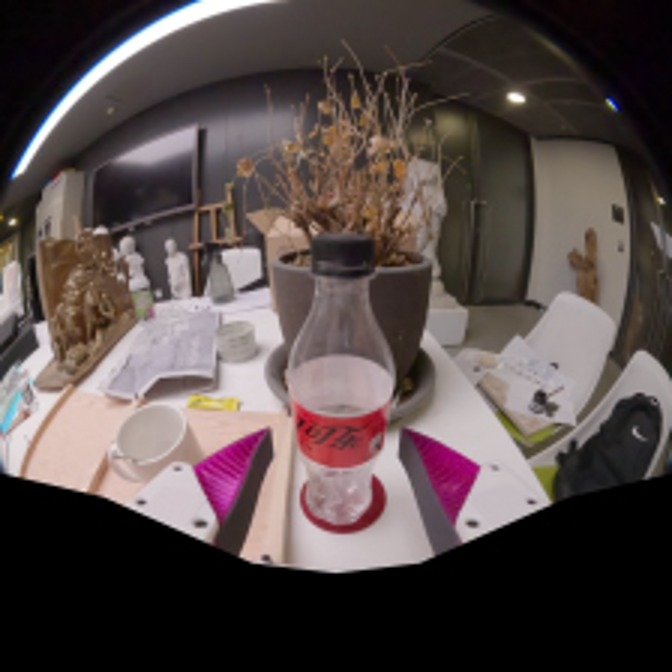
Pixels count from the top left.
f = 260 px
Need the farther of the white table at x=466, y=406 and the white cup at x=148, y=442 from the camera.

The white table

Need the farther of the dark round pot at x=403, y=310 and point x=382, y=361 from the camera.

The dark round pot at x=403, y=310

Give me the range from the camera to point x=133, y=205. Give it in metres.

Approximately 1.709m

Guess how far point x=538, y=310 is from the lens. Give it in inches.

Approximately 116.0in

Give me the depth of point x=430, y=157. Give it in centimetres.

Approximately 213.3cm

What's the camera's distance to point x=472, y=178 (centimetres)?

Approximately 234.3cm

